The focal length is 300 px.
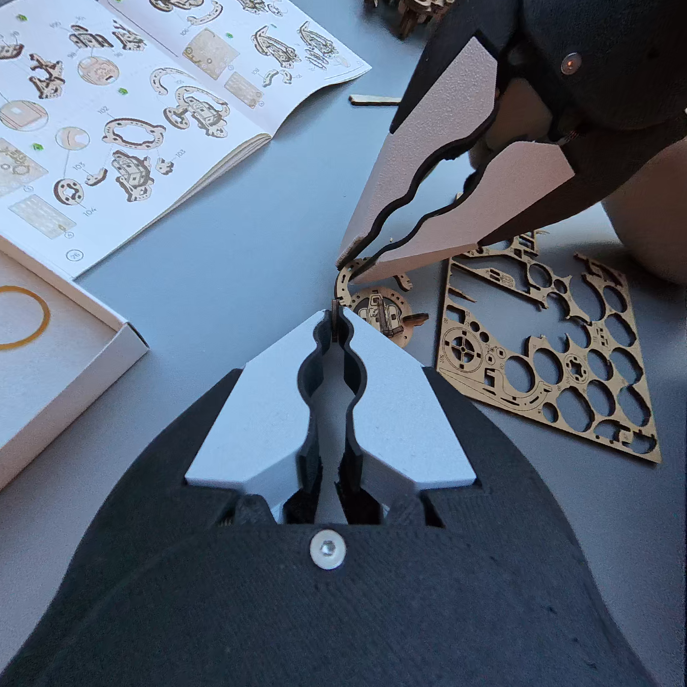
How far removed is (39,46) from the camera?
0.159 metres

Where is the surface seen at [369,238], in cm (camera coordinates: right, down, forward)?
(1.2, -5.1, 14.5)

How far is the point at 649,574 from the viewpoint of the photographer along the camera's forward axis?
18.7cm

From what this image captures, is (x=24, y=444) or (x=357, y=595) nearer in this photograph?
(x=357, y=595)

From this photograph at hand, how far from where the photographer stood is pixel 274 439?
0.240 ft

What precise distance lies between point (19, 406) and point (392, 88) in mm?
343

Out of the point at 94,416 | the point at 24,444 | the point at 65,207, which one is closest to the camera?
the point at 24,444

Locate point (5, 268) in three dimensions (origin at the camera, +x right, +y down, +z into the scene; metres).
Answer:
(-0.147, -0.033, 0.128)

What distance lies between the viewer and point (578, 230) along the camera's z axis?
289mm

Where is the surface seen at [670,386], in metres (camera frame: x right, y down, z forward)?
(0.268, 0.035, 0.255)

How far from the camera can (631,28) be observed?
0.323 ft

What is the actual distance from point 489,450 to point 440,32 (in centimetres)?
14.8

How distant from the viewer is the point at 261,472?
66 millimetres

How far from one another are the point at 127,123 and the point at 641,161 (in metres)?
0.241

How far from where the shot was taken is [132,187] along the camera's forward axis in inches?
6.17

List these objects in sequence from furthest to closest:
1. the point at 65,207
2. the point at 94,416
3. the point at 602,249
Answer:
the point at 602,249
the point at 65,207
the point at 94,416

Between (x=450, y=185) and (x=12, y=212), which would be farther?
(x=450, y=185)

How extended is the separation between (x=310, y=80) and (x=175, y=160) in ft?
0.401

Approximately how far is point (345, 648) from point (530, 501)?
0.142 ft

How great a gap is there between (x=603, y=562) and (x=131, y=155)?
35.0 cm

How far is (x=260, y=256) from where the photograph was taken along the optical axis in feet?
0.563

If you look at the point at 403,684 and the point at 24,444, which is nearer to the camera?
the point at 403,684

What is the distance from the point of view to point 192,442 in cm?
7.2
